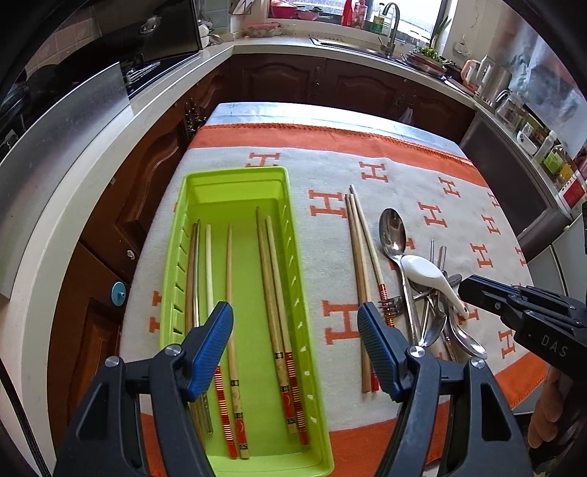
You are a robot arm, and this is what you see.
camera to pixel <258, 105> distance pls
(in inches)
around 17.1 in

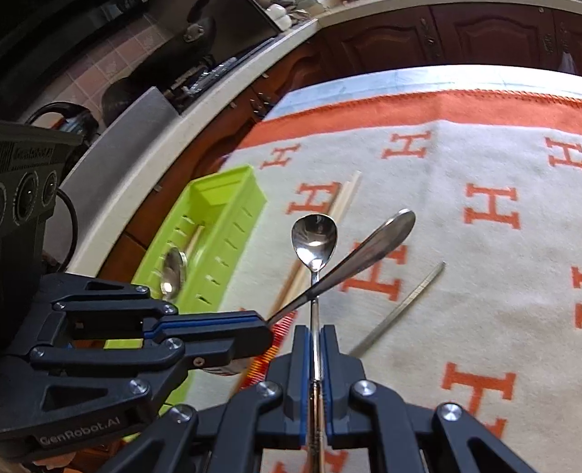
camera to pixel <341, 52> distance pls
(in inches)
around 30.2 in

